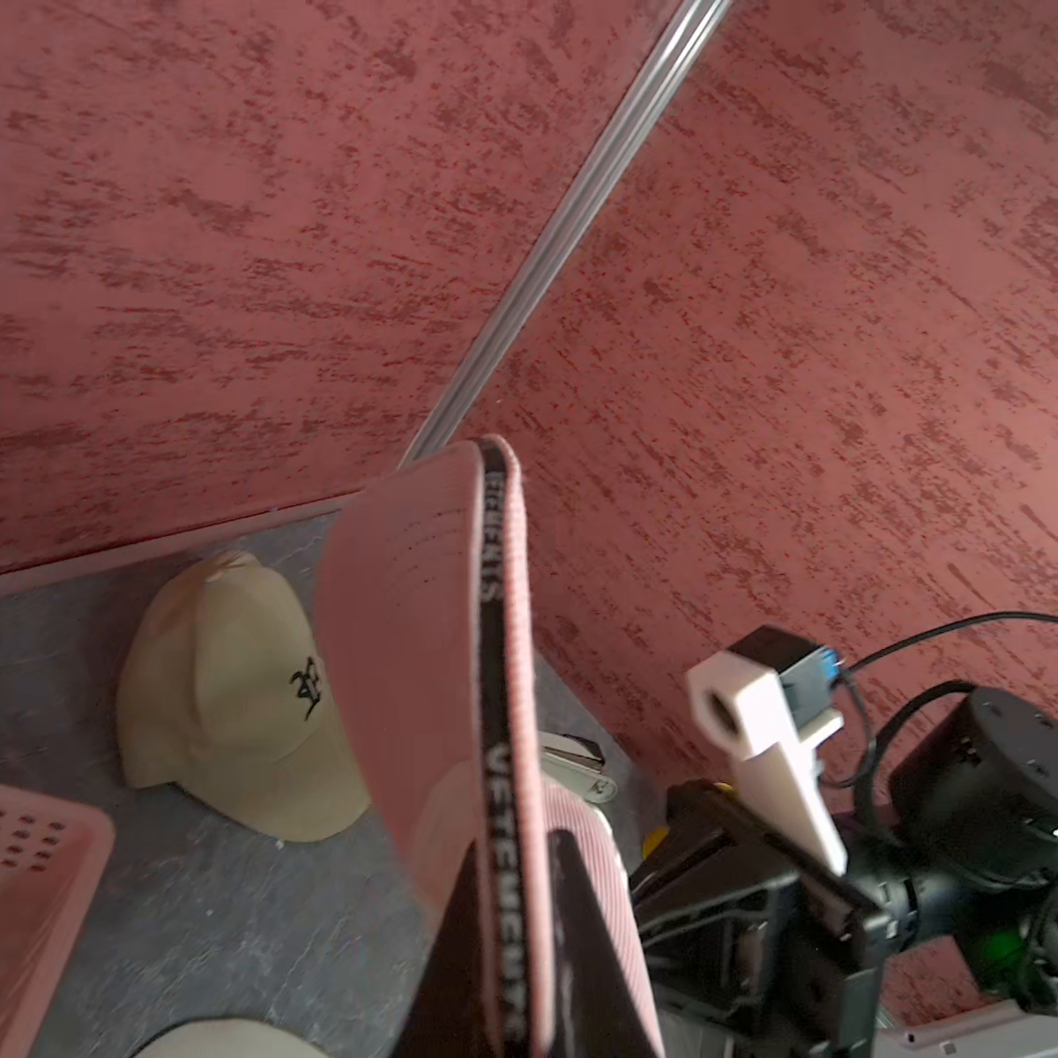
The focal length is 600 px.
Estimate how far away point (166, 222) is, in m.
0.394
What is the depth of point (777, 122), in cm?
66.3
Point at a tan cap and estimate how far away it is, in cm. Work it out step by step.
Position in the image: (224, 699)
Opposite edges: (175, 578), (263, 833)
Apparent size = √((263 − 175)² + (833 − 578)²) = 270 px
Physical size ≈ 20.2 cm
Depth = focal length × physical size / apparent size = 600 × 20.2 / 270 = 44.9 cm
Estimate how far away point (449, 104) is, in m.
0.501
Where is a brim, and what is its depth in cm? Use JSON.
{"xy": [294, 799], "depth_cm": 48.6}
